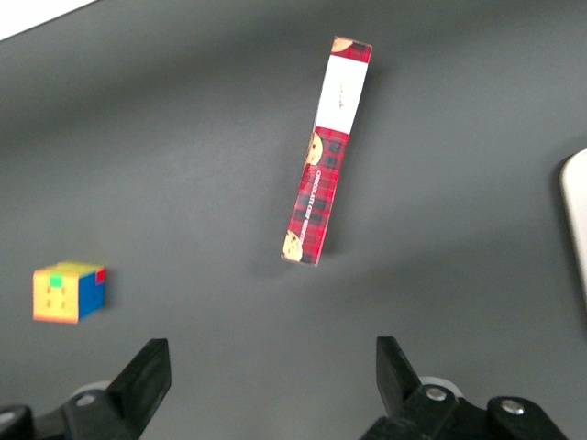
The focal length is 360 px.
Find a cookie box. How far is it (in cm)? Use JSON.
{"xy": [326, 156], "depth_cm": 37.2}
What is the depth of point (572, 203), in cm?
44.2
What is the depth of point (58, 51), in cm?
45.9
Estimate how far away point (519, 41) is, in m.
0.43
